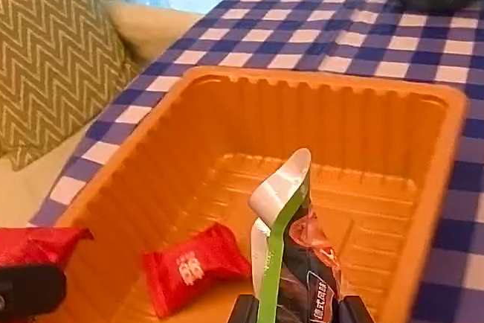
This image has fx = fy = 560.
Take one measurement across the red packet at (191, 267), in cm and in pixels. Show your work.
True size ≈ 6.5 cm
Endpoints: (148, 288), (237, 245)
Size in the image = √((237 - 148)² + (288 - 245)²) = 99 px
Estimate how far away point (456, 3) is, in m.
0.58
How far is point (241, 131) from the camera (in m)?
0.43
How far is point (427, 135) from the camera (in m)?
0.38
